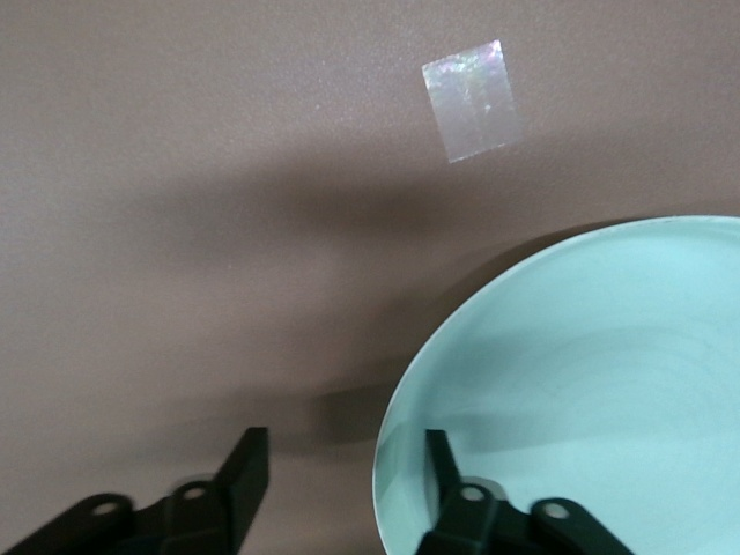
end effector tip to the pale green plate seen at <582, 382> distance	9 cm
